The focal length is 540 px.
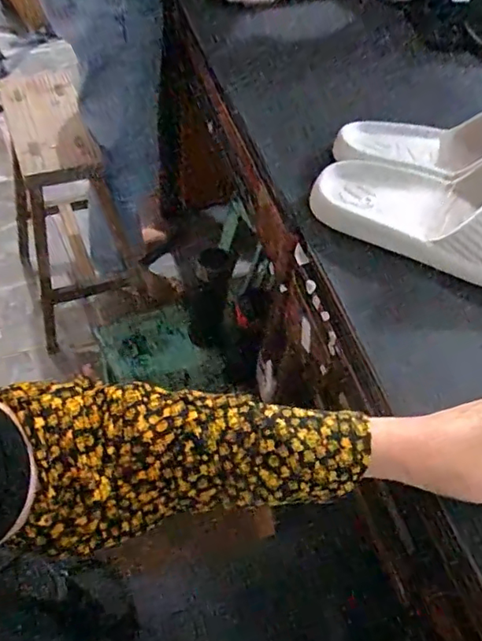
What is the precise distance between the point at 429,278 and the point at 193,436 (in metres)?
0.28

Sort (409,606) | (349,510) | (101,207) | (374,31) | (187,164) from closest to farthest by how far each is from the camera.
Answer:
(409,606) < (349,510) < (374,31) < (187,164) < (101,207)

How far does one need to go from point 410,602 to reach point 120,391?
0.28 m

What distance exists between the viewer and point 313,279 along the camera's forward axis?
534 mm

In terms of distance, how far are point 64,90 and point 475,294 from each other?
1090 millimetres

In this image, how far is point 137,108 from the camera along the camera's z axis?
1175mm

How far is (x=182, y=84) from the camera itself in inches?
44.80

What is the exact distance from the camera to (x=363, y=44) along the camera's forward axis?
0.90 metres

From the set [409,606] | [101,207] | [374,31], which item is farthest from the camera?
[101,207]

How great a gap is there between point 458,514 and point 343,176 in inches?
13.04

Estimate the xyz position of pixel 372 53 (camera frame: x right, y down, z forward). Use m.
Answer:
(0.206, -0.420, 0.919)

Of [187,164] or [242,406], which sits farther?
[187,164]

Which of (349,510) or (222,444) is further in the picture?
(349,510)

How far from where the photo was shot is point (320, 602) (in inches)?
16.59

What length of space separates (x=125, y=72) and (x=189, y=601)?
3.177ft

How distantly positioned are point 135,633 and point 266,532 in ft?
0.45

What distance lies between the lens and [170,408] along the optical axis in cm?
34.8

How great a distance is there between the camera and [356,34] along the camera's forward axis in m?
0.88

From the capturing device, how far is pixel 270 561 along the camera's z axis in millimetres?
442

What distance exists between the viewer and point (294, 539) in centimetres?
44.7

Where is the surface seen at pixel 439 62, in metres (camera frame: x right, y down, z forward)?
(0.290, -0.376, 0.855)

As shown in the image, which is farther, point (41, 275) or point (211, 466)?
point (41, 275)

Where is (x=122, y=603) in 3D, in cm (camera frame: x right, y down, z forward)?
(-10.0, 24.0, 42.6)
